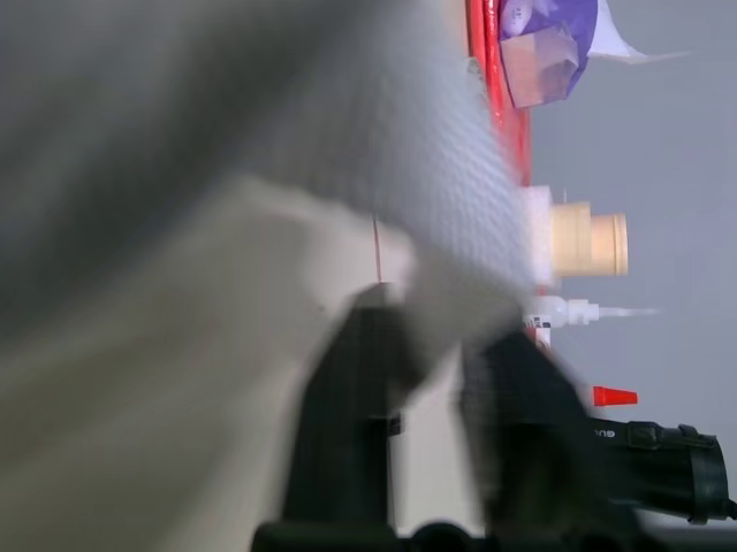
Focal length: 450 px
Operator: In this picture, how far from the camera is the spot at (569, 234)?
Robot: In this image, the depth of the spot at (569, 234) is roughly 40.1 cm.
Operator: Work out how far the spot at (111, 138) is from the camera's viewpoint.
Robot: The camera's distance to the spot at (111, 138) comes out to 9.6 cm.
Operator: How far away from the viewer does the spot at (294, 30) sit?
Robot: Looking through the camera, the spot at (294, 30) is about 10.5 cm away.
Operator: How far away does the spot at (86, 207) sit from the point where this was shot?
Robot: From the viewpoint of this photo, the spot at (86, 207) is 9.5 cm away.
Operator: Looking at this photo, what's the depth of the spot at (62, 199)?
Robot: In this image, the depth of the spot at (62, 199) is roughly 9.1 cm.
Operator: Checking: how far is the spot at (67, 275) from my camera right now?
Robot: The z-distance from the camera to the spot at (67, 275) is 9.2 cm.
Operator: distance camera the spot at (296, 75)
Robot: The camera sees the spot at (296, 75) at a depth of 10.7 cm.
